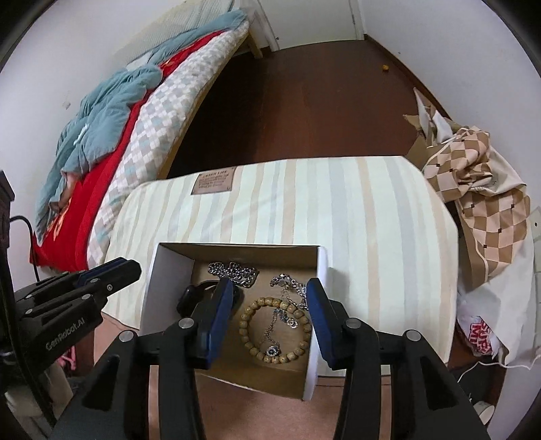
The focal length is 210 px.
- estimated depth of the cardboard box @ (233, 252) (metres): 0.200
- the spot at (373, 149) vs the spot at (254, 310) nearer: spot at (254, 310)
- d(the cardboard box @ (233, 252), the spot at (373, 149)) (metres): 0.825
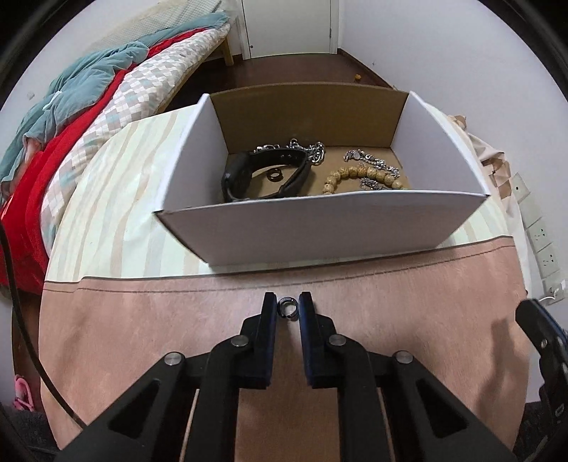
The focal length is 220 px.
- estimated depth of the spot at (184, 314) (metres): 0.135
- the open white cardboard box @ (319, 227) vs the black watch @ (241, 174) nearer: open white cardboard box
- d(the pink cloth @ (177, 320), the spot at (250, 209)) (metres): 0.103
